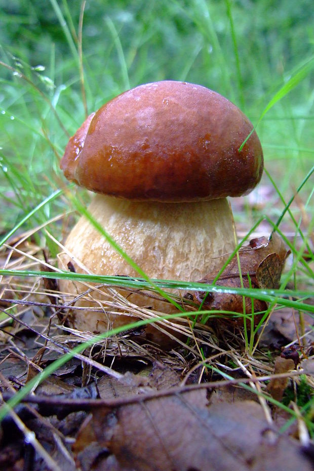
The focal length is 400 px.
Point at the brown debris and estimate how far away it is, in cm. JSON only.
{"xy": [251, 267], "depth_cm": 16.8}
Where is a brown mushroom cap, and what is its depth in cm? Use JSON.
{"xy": [165, 146], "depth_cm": 15.3}
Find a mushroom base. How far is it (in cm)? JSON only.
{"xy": [149, 247], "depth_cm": 17.5}
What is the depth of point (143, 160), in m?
0.153
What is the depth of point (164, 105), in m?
0.157
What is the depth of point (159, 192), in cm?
15.6
